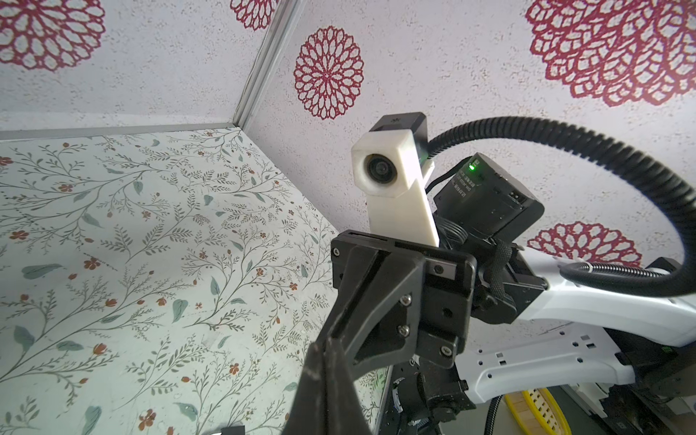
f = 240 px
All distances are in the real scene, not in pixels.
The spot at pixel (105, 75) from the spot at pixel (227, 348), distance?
~51.4 centimeters
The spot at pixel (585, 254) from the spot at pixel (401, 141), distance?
~66.4 centimeters
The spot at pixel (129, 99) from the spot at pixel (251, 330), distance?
~51.6 centimeters
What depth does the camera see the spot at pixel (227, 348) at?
It's roughly 36.4 centimeters from the lens.
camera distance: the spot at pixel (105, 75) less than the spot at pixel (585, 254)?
Yes.
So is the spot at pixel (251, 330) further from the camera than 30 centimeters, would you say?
Yes.
